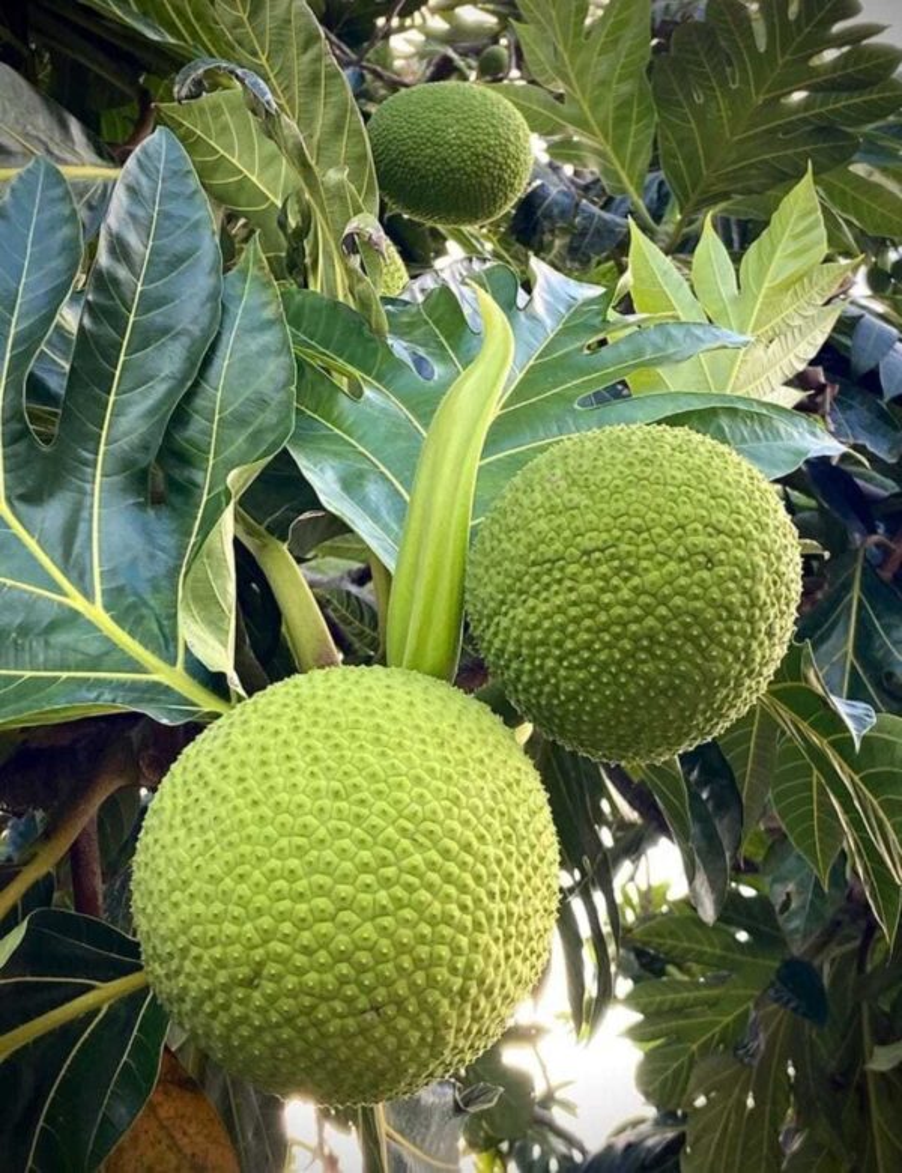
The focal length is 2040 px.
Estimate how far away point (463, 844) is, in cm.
72.2
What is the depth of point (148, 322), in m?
0.85
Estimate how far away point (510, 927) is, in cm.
73.5
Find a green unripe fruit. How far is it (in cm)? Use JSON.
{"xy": [346, 885], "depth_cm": 70.3}
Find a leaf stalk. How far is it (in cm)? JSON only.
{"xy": [290, 597], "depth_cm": 86.0}
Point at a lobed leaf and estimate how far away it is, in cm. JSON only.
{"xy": [528, 412], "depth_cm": 95.7}
